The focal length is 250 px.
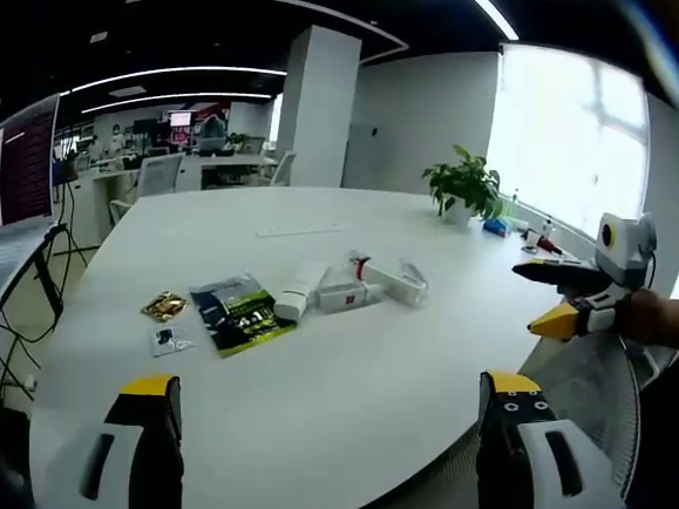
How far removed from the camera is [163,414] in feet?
0.184

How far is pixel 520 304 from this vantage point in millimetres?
479

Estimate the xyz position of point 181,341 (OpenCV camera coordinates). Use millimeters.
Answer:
(-208, 113, 263)

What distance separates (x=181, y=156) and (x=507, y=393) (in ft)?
7.063

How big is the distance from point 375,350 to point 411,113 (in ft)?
11.119

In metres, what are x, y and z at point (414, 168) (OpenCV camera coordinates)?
(0.977, -1.121, 2.985)

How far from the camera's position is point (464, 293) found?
1.612 ft

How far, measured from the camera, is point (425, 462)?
17.0 cm

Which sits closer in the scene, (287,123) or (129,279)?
(129,279)

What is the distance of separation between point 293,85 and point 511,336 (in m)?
3.431

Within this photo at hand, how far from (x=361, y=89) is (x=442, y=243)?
12.804ft

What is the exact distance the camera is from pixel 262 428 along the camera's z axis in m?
0.189

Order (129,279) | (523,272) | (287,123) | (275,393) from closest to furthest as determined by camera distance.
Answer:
(275,393), (523,272), (129,279), (287,123)

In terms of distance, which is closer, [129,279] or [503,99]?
[129,279]

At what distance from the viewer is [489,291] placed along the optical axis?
51.8 centimetres

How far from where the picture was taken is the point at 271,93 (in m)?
5.425

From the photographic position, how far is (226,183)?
335.6cm

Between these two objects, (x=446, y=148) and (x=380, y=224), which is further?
(x=446, y=148)

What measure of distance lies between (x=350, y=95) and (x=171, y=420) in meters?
3.531

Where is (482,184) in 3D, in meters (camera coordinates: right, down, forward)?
(0.607, -0.300, 0.898)

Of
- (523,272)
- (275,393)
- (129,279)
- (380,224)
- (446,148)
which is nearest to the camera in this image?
(275,393)

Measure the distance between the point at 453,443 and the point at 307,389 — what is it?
178 millimetres

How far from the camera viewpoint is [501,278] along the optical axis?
60.0cm
